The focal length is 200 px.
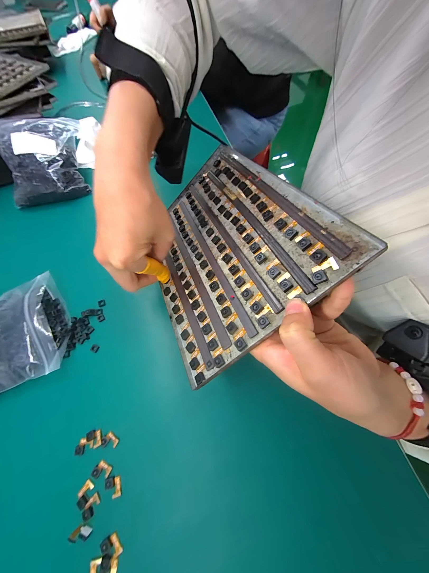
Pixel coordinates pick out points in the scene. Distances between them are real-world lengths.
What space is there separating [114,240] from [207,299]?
0.10 metres

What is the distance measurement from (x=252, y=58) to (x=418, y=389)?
0.36 meters

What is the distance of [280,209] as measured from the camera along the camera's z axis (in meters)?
0.18

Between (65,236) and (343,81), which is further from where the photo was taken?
(65,236)

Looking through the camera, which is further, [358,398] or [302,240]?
[302,240]

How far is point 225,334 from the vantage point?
0.18 meters

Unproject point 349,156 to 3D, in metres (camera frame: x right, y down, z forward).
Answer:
(0.116, -0.112, 0.169)

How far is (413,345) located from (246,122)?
84.0cm

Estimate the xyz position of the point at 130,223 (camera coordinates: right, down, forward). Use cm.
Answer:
(-7.2, -5.4, 16.9)

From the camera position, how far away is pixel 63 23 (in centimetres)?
67.3

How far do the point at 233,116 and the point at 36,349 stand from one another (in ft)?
2.85

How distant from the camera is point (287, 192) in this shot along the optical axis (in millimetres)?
183

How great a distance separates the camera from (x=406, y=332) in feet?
0.58

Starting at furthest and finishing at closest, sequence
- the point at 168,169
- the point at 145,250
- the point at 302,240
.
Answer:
the point at 168,169
the point at 145,250
the point at 302,240

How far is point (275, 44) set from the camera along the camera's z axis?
20.8 cm

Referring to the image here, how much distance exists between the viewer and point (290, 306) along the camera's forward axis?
13.5 centimetres

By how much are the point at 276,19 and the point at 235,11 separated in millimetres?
39

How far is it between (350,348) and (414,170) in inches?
5.69

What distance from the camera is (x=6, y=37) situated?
20.40 inches

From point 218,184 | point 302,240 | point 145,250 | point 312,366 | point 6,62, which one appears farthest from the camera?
point 6,62

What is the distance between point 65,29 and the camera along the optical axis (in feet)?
2.20

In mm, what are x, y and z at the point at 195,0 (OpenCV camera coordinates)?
(-17, -255, 175)

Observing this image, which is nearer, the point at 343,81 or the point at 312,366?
the point at 312,366
